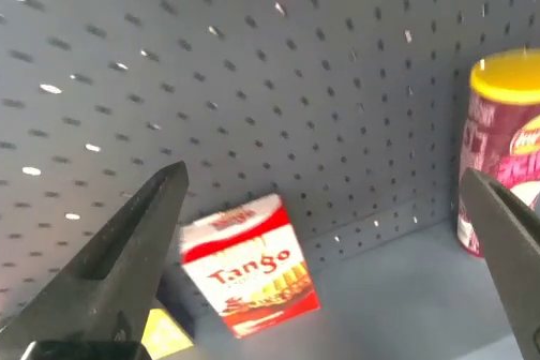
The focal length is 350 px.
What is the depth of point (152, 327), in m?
0.360
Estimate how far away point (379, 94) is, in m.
0.326
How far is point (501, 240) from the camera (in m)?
0.101
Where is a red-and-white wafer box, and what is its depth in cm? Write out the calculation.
Position in the image: (253, 268)
Opposite edges: (197, 287), (300, 248)
Size in the image = √((300 − 197)² + (287 − 248)²) = 110 px
Actual size ≈ 10.1 cm
Distance from the camera = focal length × actual size ÷ size in the image = 350 × 10.1 ÷ 110 = 32.1 cm
